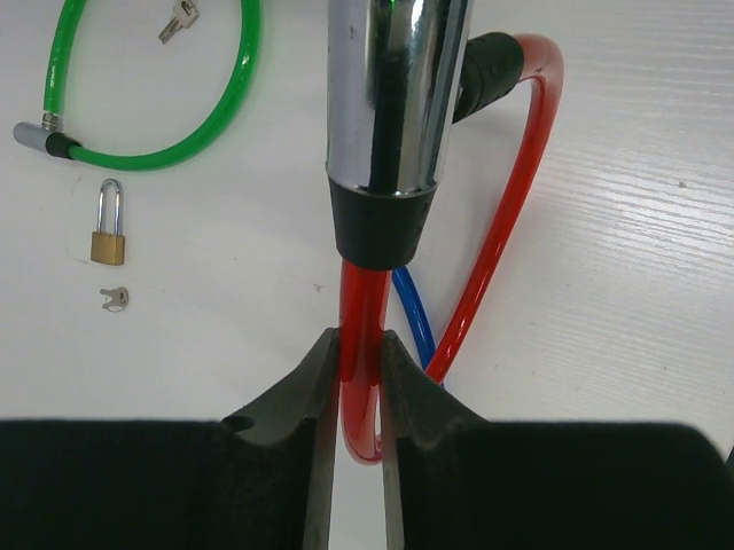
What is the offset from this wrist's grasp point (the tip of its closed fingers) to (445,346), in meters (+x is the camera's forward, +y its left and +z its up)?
(0.137, -0.052, -0.023)

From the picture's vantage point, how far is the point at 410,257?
0.104 m

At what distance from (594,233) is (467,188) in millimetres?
78

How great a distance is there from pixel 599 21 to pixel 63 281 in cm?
47.8

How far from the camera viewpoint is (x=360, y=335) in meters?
0.123

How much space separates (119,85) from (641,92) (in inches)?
15.03

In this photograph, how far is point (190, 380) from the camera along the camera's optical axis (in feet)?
1.248

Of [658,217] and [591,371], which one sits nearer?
[658,217]

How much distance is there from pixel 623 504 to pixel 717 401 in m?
0.282

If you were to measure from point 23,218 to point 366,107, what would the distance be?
0.490 metres

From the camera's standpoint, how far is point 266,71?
0.316 meters

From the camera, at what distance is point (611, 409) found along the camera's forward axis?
26.5 cm

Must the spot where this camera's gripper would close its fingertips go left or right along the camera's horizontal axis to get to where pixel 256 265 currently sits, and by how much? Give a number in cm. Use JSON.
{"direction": "left", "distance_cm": 8.3}

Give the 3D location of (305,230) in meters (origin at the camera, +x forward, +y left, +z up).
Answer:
(0.322, 0.047, 0.036)

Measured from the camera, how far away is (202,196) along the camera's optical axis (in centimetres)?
35.0

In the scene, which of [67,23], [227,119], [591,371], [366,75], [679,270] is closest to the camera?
[366,75]

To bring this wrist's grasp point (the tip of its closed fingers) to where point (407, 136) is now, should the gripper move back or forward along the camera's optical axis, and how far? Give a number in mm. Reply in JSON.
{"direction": "back", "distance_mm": 70}

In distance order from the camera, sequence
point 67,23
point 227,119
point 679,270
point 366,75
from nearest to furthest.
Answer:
1. point 366,75
2. point 679,270
3. point 227,119
4. point 67,23

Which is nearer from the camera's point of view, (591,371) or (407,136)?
(407,136)

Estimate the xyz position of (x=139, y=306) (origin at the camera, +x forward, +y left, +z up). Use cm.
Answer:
(39.0, 20.3, -2.2)

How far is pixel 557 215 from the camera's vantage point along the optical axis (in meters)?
0.261

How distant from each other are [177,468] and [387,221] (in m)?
0.066

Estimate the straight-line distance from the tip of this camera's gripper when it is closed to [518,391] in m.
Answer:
0.174

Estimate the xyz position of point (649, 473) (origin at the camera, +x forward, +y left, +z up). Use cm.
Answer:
(3.2, -2.0, -1.4)

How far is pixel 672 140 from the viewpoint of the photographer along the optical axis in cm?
23.6

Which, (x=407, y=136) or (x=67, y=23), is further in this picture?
(x=67, y=23)

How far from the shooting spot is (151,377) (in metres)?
0.396
